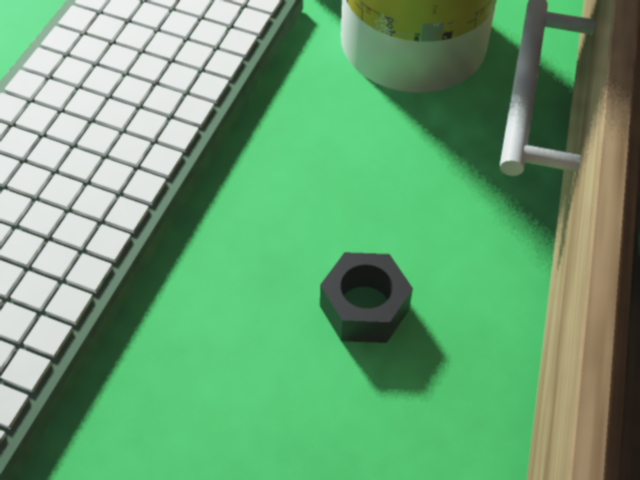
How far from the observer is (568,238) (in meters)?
0.443

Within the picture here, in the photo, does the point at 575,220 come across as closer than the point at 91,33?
Yes

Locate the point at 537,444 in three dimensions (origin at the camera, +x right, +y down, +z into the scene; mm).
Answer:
(90, 85, 410)

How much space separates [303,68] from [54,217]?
0.572ft

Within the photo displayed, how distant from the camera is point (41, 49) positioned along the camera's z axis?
1.854 feet

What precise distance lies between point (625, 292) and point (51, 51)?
0.353 m

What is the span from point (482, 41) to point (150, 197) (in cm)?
20.9

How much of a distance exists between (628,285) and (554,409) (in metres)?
0.056

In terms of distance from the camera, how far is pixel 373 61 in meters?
0.564

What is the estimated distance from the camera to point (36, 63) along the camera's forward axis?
1.833 ft

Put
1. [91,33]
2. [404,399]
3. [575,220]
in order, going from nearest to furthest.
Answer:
[575,220] → [404,399] → [91,33]

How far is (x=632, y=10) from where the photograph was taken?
44.7cm

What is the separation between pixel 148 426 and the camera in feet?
1.483

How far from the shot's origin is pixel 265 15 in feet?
1.912

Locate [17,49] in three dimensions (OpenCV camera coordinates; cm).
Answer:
(-18.0, -11.3, 58.9)

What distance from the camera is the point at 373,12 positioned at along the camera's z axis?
0.536 m

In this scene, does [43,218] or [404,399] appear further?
[43,218]
